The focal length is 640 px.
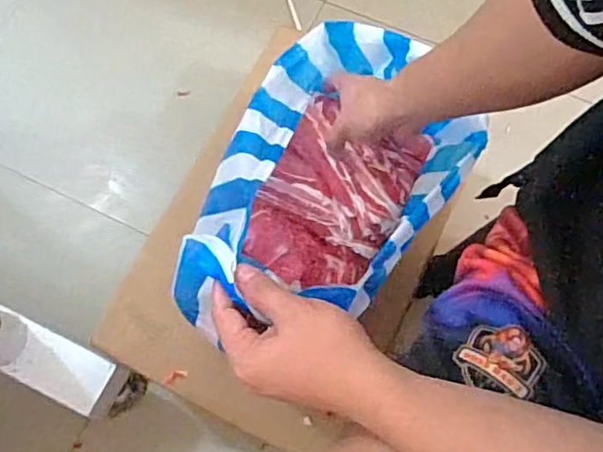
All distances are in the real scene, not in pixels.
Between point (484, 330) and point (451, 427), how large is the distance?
10.1cm

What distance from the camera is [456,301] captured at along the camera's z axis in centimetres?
50.0

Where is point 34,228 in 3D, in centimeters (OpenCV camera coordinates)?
(-49.2, 0.2, 120.4)

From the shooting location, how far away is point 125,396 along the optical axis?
1.112 metres

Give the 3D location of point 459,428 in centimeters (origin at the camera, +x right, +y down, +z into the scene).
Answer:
(9.4, 11.9, 37.8)

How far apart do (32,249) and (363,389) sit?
0.911m

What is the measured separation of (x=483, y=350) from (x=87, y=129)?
1031 mm

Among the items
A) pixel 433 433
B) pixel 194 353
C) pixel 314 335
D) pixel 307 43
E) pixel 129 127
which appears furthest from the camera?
pixel 129 127

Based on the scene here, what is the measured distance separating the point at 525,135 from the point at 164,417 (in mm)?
754

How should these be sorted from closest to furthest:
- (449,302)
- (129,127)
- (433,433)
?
(433,433) < (449,302) < (129,127)

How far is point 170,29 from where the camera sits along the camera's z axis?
1.314 metres

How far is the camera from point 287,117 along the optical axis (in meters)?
0.695

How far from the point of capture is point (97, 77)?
128.8 centimetres

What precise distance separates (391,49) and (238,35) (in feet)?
2.275

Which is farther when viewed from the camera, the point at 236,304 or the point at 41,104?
the point at 41,104

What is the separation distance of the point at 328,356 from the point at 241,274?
9.2 centimetres

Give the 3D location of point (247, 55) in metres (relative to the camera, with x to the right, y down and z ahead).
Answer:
(-0.108, -0.345, 1.270)

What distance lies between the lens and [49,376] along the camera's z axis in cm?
95.1

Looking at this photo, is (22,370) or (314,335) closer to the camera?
(314,335)

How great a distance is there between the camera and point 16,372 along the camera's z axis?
3.120ft

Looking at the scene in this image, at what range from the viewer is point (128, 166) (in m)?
1.267

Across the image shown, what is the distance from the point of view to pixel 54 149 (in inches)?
49.92
